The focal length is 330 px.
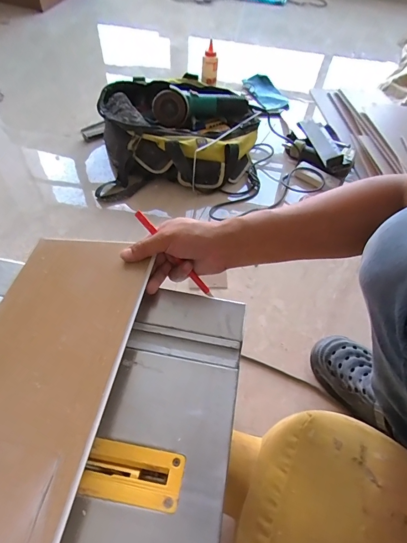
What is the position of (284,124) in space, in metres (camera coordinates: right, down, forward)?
(0.283, -0.513, 1.151)

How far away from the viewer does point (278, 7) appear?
5.658 ft

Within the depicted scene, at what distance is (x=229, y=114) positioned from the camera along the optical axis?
3.371ft

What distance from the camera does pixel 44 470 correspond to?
11.47 inches

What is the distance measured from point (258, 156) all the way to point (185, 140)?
30.9 cm

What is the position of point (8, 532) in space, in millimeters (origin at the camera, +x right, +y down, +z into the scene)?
(-158, 211, 267)

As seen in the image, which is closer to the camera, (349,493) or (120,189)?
(349,493)

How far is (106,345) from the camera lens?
35.7 cm

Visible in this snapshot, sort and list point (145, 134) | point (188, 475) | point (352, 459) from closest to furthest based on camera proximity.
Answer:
point (188, 475)
point (352, 459)
point (145, 134)

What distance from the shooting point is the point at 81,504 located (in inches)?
12.02

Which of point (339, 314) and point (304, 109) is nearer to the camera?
point (339, 314)

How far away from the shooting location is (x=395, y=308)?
30.1 cm

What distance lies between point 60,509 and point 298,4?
222.2cm

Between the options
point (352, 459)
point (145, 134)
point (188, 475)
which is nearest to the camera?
point (188, 475)

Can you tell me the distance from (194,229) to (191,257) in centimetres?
3.8

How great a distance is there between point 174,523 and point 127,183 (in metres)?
0.817

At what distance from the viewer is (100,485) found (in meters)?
0.315

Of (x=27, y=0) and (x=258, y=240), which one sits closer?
(x=258, y=240)

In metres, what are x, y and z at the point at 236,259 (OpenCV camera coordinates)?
(0.042, -0.015, 0.416)

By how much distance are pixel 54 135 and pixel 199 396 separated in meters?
0.995

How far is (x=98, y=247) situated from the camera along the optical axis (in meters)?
0.447

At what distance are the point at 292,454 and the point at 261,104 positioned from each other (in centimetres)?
120.4

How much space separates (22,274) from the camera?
43.5cm
